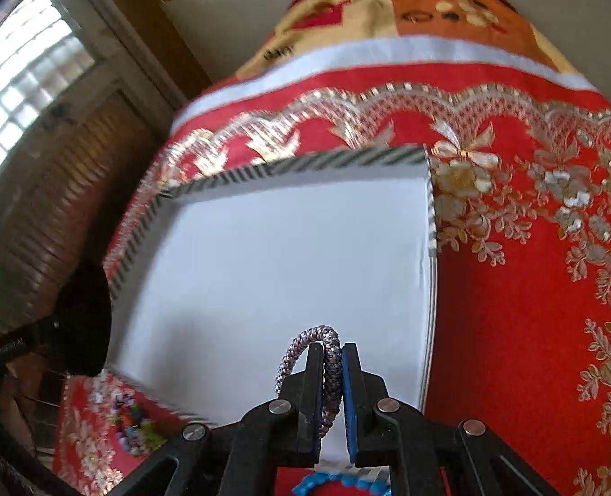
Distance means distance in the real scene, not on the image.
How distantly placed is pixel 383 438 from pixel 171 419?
0.212 metres

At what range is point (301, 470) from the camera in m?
0.132

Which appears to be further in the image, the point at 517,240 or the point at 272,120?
the point at 272,120

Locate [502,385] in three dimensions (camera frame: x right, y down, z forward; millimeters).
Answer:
(116, 78, 117)

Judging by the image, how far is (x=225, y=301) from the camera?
8.97 inches

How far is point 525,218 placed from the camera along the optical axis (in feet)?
0.547

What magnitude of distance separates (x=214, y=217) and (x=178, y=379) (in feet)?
0.578

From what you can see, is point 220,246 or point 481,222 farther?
point 220,246

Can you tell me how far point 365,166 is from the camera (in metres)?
0.230

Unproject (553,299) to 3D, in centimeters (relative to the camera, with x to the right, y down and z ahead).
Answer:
(16.6, 2.9, 12.8)

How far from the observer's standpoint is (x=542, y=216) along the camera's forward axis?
160 millimetres

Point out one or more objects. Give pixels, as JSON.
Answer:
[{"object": "wooden shutter", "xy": [76, 214]}, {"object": "silver braided bracelet", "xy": [332, 359]}]

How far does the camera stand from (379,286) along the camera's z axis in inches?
7.20

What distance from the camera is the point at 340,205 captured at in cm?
23.7

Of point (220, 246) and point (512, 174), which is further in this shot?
point (220, 246)

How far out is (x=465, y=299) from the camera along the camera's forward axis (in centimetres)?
15.6

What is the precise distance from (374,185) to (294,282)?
4.33 inches

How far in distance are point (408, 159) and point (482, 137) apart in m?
0.099
